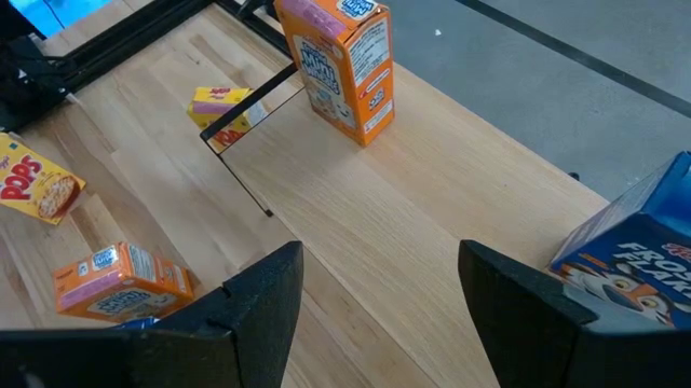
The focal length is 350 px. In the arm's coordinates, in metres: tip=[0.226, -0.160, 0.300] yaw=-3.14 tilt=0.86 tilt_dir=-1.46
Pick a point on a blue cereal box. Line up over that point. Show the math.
Blue cereal box: pixel (622, 258)
Going straight down, the gripper lands at: (395, 327)
Error right in the picture ≈ 0.119 m
Error up in the picture ≈ 0.021 m
Picture right, in the arm's axes = (cos(yaw), sin(yaw)) = (cos(-3.14), sin(-3.14)) = (-1.000, -0.002)
Picture up, in the arm's axes = (-sin(yaw), cos(yaw)) = (0.002, -1.000)
Move = error right · picture right + error up · picture up = 0.119 · (-1.000, -0.002) + 0.021 · (0.002, -1.000) = (-0.119, -0.021) m
Goal = tip + move = (0.226, -0.160) + (-0.119, -0.021) = (0.107, -0.181) m
Distance to move = √((-0.119)² + (-0.021)²) = 0.121 m
Already lined up (within 0.02 m)? 0.121 ≥ 0.02, so no
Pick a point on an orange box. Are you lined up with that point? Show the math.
Orange box: pixel (123, 286)
Going straight down, the gripper lands at: (395, 327)
Error right in the picture ≈ -0.253 m
Error up in the picture ≈ 0.042 m
Picture right, in the arm's axes = (cos(yaw), sin(yaw)) = (cos(-3.14), sin(-3.14)) = (-1.000, -0.002)
Picture up, in the arm's axes = (-sin(yaw), cos(yaw)) = (0.002, -1.000)
Move = error right · picture right + error up · picture up = -0.253 · (-1.000, -0.002) + 0.042 · (0.002, -1.000) = (0.253, -0.041) m
Goal = tip + move = (0.226, -0.160) + (0.253, -0.041) = (0.479, -0.201) m
Distance to move = √(0.253² + (-0.041)²) = 0.256 m
Lined up (within 0.02 m)? 0.256 ≥ 0.02, so no
